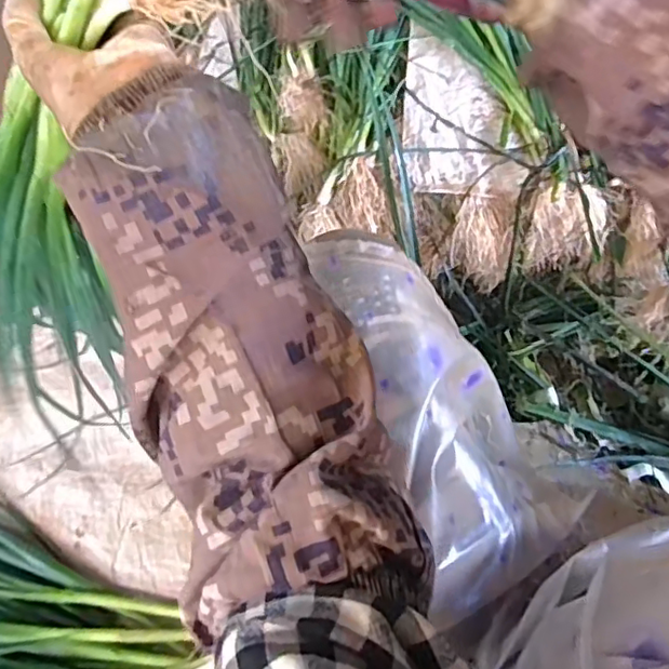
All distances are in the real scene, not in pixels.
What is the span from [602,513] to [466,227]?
0.363 metres

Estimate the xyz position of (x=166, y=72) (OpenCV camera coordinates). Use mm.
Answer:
(-76, -119, 269)

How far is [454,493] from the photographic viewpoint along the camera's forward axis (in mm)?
445

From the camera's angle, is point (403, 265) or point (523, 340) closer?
point (403, 265)

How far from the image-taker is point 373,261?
43.1 centimetres

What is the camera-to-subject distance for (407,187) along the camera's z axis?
766 millimetres

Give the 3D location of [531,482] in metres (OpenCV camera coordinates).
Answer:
(0.166, 0.122, 0.544)

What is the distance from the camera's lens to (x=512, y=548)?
466 mm

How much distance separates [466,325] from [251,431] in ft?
1.954

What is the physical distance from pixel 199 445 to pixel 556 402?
61.4 centimetres

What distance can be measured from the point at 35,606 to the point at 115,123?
0.732m

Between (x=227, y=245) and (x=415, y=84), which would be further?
(x=415, y=84)

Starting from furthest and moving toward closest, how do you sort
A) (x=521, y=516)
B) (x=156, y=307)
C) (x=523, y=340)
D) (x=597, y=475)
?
(x=523, y=340) → (x=597, y=475) → (x=521, y=516) → (x=156, y=307)

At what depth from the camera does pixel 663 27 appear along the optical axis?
221mm

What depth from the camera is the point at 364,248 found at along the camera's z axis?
431 millimetres

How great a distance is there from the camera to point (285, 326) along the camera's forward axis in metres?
0.277

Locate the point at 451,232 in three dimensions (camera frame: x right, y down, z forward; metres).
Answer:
(0.150, -0.132, 0.788)

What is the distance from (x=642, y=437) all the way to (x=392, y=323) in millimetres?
504

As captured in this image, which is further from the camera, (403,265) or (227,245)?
(403,265)

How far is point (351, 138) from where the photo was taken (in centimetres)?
78.3

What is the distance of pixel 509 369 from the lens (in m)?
0.828

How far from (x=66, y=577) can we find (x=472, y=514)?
59.4cm

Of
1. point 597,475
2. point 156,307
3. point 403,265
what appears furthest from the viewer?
point 597,475
